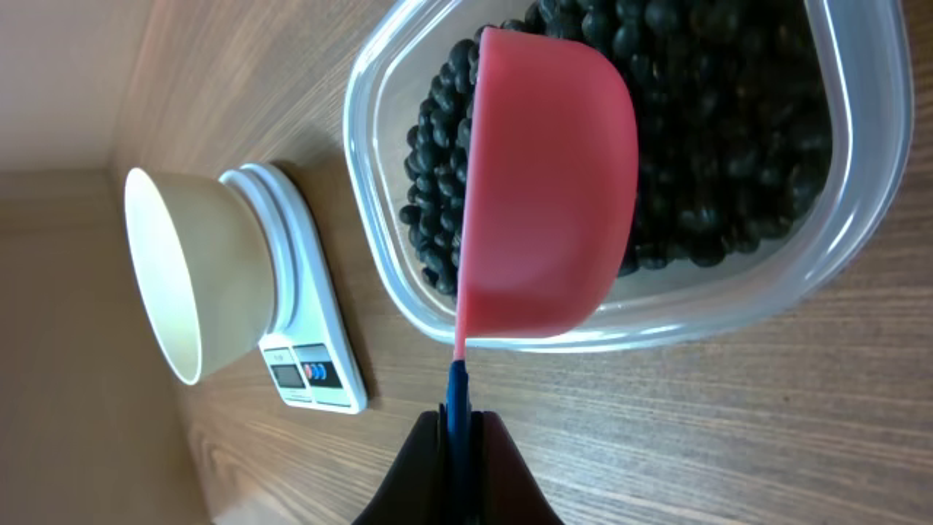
Should the operator aim the camera further left or right to push the scale seen at <309, 359> out of the frame sooner?
[A] right
[B] left
A
Hooking the bowl seen at <672, 305> and towing it rightward across the picture would take it which way, toward the centre or away from the centre?
[A] away from the centre
[B] toward the centre
A
